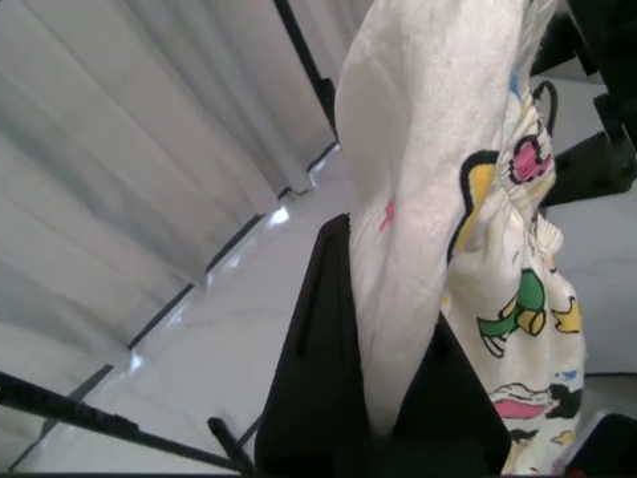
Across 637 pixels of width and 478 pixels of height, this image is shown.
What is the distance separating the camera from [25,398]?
655 millimetres

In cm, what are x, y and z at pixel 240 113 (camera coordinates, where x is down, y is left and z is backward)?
(-41.7, 25.8, -142.7)

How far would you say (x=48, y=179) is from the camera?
1.20 m

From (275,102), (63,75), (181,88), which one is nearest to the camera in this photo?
(63,75)

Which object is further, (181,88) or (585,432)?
(181,88)

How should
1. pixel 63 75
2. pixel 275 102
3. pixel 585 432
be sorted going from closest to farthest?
pixel 585 432 → pixel 63 75 → pixel 275 102

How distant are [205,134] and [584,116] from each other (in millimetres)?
1276

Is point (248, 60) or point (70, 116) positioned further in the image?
point (248, 60)

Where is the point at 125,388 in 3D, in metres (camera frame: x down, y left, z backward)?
(0.533, 0.687, -1.510)

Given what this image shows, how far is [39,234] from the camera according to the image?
1248mm

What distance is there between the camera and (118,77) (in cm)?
119.2

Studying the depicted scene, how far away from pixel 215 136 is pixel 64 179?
1.577 ft

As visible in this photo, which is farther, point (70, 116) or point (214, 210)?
point (214, 210)

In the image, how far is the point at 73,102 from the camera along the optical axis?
1.16m

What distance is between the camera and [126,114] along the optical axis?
1.26 metres

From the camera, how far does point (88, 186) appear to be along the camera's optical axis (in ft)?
4.20

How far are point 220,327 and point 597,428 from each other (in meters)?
1.13

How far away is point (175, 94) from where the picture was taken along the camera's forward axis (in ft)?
4.30

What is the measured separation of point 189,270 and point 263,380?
0.52m

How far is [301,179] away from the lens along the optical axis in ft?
5.49

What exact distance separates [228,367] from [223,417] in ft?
0.52

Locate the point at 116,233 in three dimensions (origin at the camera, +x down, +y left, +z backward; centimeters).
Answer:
(-1.9, 65.7, -138.6)

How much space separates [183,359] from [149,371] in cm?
14.4
